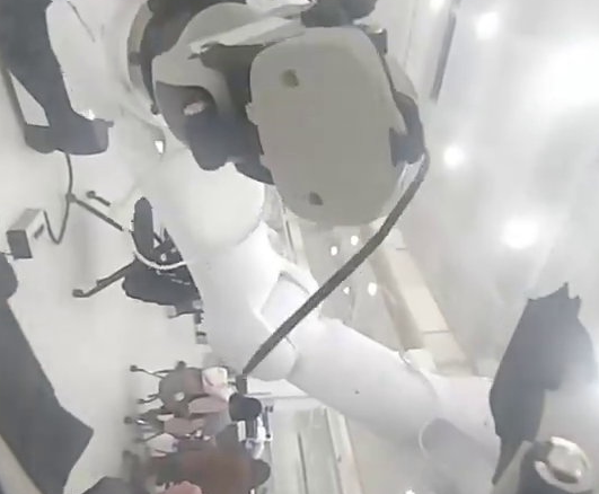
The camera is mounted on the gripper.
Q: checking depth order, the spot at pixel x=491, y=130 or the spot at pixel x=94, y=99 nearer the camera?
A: Closer: the spot at pixel x=94, y=99
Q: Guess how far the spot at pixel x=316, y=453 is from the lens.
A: It's 5.75 metres away.
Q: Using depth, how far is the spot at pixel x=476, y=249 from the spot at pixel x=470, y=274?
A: Close to 0.32 metres.
